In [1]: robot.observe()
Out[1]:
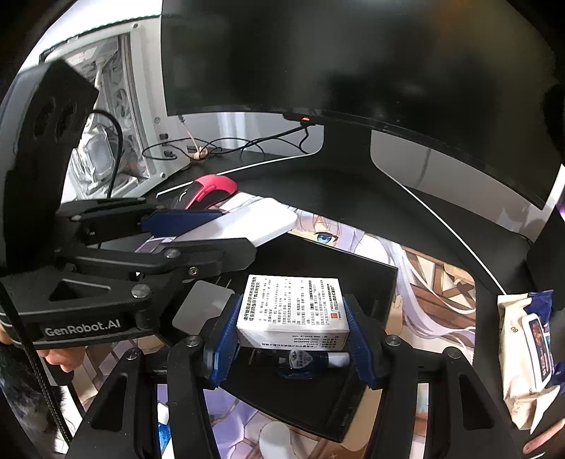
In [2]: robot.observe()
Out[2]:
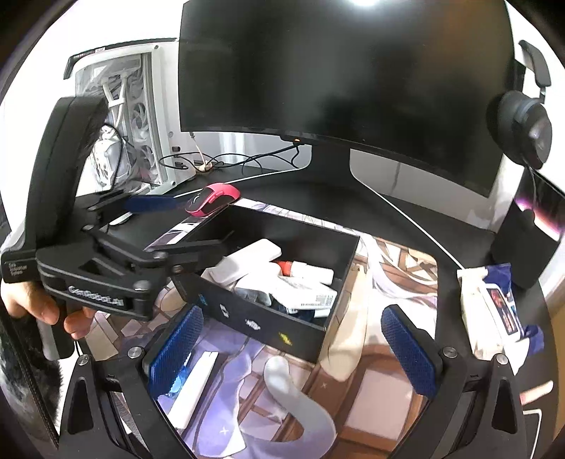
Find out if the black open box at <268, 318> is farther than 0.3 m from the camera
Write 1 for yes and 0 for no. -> 0
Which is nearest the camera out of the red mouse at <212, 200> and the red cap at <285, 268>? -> red cap
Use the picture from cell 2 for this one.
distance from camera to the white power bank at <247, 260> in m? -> 0.246
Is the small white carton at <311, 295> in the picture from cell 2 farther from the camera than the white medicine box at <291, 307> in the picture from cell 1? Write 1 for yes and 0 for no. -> 1
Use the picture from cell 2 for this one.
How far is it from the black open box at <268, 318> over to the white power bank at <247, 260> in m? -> 0.101
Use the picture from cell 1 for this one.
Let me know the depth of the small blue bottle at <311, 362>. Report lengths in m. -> 0.151
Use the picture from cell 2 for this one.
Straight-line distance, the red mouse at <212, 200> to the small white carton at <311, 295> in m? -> 0.276
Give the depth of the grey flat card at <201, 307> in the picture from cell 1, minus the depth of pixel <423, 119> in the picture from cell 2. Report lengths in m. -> -0.032
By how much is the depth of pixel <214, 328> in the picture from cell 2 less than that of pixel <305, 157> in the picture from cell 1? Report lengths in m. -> 0.186
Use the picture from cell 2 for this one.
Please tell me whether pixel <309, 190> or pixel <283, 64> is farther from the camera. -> pixel <309, 190>
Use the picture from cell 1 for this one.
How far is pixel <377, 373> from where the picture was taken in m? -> 0.062
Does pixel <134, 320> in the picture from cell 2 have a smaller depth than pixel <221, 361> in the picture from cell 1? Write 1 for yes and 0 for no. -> 0
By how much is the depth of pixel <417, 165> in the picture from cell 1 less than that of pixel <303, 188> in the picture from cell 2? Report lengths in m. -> 0.128
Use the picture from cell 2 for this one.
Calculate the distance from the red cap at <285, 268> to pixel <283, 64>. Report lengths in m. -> 0.297
